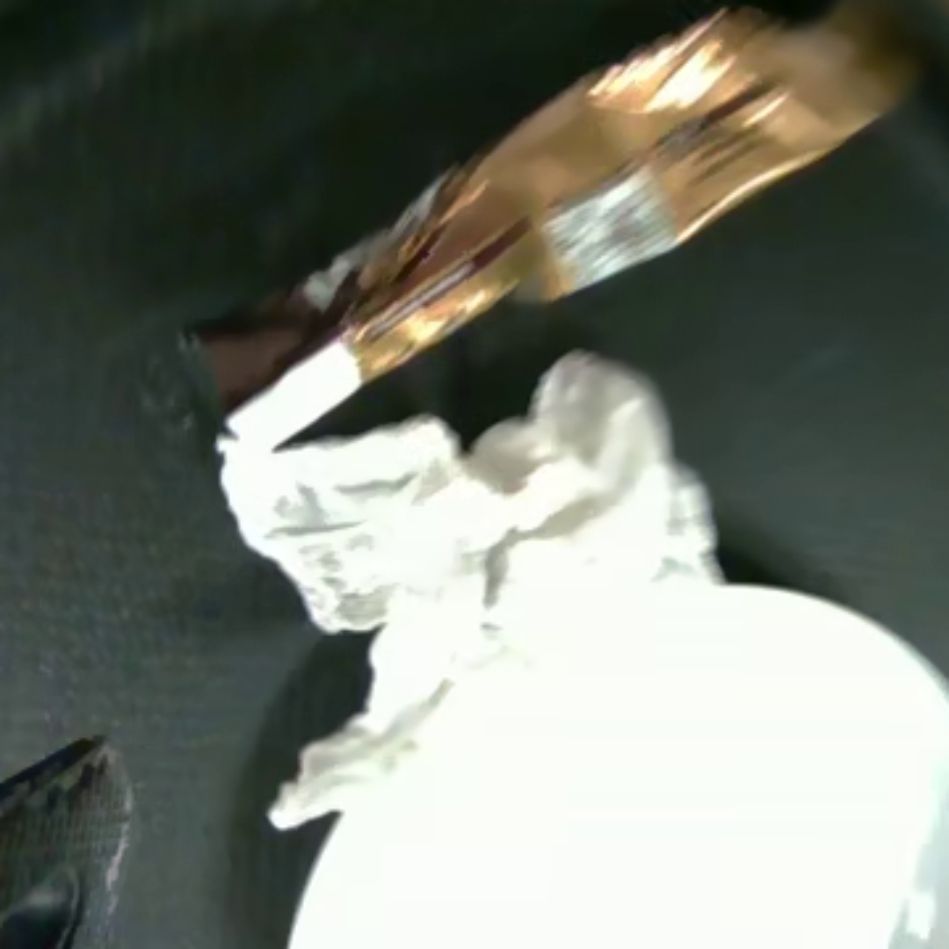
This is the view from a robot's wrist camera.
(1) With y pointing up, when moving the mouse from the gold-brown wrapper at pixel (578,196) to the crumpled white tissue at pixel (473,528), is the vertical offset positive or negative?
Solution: Negative
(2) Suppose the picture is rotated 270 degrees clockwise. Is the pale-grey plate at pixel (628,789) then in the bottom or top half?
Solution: Top
